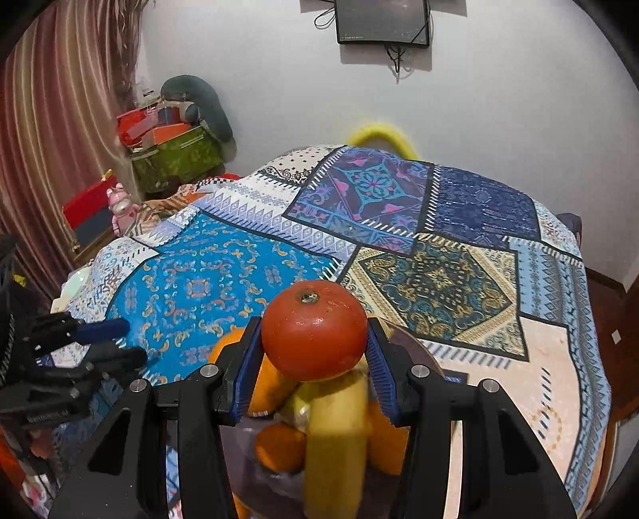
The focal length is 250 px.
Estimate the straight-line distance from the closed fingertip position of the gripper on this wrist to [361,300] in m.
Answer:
0.149

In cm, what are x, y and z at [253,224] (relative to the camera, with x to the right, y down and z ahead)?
(-9.0, -6.2, 37.1)

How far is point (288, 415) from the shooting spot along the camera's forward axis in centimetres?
14.5

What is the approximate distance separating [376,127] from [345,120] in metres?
0.160

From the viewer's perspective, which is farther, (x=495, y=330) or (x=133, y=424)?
(x=495, y=330)

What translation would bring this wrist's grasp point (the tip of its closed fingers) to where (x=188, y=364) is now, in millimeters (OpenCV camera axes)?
(-118, 58, 71)

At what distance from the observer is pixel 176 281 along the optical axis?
0.272 metres

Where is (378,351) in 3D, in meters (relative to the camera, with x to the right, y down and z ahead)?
(0.026, 0.034, 0.091)

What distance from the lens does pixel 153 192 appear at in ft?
4.147

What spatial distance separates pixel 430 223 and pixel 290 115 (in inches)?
43.63

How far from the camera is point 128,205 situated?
69.9cm

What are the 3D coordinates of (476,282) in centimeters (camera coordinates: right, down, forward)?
(21.0, 2.2, 26.6)

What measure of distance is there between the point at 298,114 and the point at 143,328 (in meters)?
1.235

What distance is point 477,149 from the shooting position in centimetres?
86.1

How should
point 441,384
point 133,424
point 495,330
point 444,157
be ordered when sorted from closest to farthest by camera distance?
point 133,424 → point 441,384 → point 495,330 → point 444,157

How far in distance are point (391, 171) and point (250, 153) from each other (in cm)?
121.1

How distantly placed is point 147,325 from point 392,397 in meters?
0.275

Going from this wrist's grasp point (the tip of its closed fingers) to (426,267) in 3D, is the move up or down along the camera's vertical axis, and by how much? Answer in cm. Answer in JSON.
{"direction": "up", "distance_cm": 3.3}

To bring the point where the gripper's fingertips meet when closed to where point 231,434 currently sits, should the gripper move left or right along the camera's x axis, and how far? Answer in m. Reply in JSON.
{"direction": "left", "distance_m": 0.064}

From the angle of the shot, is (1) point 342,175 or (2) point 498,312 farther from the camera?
(1) point 342,175

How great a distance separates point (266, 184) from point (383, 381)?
395 millimetres

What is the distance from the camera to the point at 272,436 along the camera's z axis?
13.2 cm

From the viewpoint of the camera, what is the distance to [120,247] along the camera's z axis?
0.998 ft

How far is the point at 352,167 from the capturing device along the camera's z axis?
0.435 m

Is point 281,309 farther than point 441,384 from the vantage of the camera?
Yes

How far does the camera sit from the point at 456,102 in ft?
2.526

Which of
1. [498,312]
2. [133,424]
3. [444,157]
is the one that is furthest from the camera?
[444,157]
